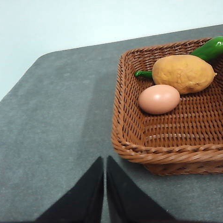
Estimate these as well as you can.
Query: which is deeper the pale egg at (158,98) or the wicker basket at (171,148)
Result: The pale egg
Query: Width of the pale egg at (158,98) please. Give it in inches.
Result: 2.3 in
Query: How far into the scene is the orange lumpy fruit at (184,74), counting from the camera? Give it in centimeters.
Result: 31.4 cm
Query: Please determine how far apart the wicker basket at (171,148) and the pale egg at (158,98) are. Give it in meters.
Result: 0.118 m
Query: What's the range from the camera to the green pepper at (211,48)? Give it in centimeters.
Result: 35.3 cm
